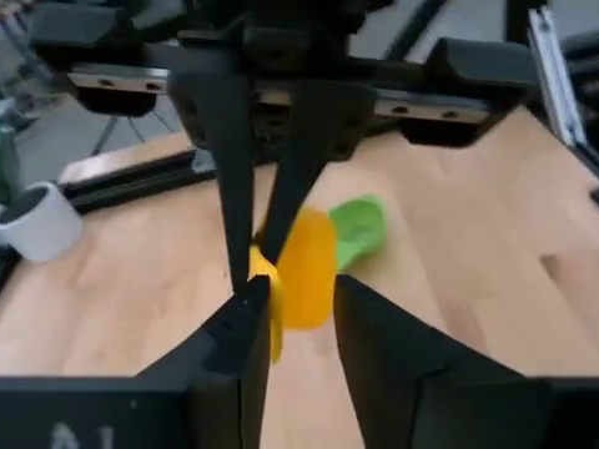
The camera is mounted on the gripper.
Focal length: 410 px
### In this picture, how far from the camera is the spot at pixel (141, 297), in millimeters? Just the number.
454

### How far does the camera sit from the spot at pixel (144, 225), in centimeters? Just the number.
55.8

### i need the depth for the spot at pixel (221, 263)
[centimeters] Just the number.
46.1

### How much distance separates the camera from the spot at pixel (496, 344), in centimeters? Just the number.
32.0

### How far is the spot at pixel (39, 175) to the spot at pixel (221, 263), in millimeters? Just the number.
3182

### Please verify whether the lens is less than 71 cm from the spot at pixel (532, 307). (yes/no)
Yes

